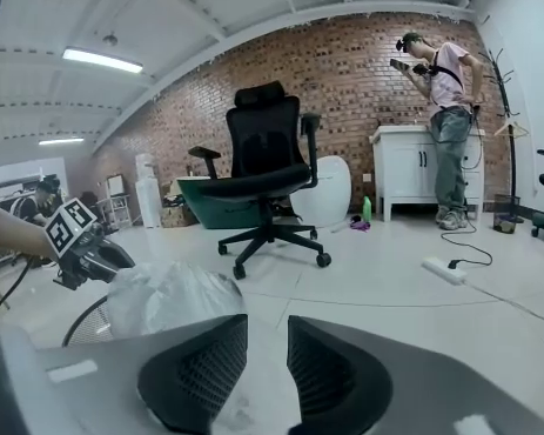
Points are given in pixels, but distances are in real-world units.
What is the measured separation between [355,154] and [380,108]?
57.7cm

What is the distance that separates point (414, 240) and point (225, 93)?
8.837ft

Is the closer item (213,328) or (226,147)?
(213,328)

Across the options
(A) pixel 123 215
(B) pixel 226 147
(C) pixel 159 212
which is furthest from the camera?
(A) pixel 123 215

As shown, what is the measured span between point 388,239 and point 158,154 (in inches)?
142.91

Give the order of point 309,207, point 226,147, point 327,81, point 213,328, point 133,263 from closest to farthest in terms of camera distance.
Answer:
point 213,328, point 133,263, point 309,207, point 327,81, point 226,147

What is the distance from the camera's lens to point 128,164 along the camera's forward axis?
3288 millimetres

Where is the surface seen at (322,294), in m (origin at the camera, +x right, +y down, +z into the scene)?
(0.183, 0.273, 0.586)

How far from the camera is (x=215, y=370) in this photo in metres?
0.068

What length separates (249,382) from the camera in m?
0.291

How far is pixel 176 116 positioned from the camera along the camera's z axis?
2.548 metres

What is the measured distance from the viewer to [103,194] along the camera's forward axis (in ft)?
12.003

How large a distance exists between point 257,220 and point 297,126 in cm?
97.1

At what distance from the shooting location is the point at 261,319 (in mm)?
499

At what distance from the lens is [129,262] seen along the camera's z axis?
0.301 m

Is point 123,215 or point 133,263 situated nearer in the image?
point 133,263

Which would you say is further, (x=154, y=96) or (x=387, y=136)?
(x=154, y=96)

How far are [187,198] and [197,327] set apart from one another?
2083mm

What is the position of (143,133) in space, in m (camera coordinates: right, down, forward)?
(-2.514, -1.726, 2.923)

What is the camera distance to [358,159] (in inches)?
70.62

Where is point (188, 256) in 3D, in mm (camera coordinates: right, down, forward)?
(-578, 266, 1135)

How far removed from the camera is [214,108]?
2.276m

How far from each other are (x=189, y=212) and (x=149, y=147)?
1788mm
